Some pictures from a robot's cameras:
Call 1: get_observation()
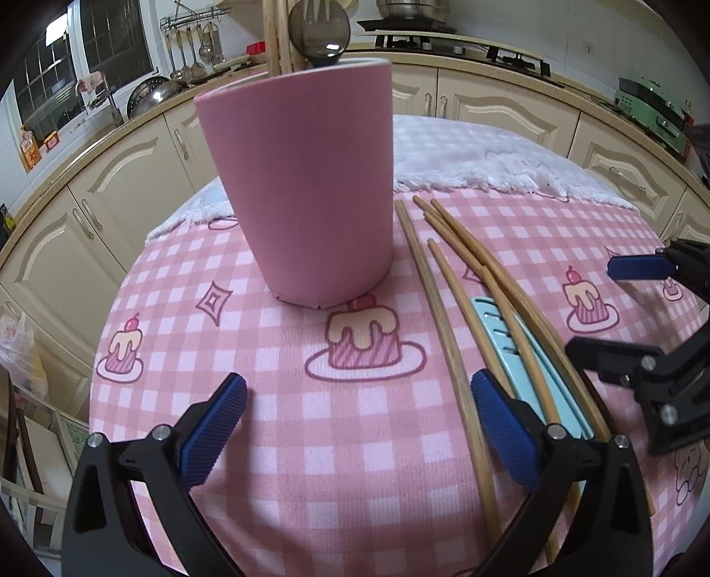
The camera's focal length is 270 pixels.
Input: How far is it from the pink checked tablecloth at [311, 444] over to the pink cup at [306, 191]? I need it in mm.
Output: 98 mm
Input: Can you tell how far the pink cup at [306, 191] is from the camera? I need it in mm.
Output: 89 mm
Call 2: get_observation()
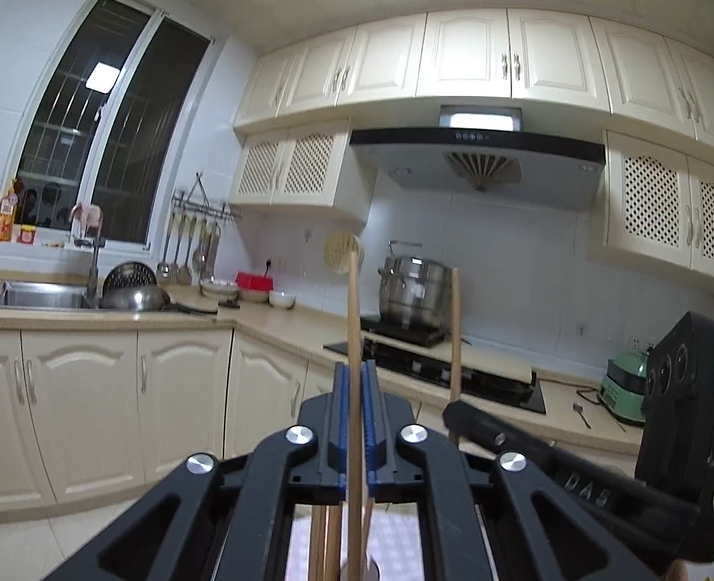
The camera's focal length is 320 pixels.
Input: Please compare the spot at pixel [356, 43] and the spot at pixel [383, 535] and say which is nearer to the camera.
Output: The spot at pixel [383, 535]
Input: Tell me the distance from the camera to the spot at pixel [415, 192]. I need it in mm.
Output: 1486 mm
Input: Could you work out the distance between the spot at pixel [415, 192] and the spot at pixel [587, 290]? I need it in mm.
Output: 918 mm
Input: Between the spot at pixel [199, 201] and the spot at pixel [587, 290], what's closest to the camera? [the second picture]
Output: The spot at pixel [587, 290]
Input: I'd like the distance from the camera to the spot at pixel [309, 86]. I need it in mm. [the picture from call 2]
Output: 1308 mm
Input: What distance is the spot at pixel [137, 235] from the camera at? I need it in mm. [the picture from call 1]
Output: 763 mm
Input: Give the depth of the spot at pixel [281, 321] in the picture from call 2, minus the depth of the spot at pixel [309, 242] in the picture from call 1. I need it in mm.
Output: 1307 mm
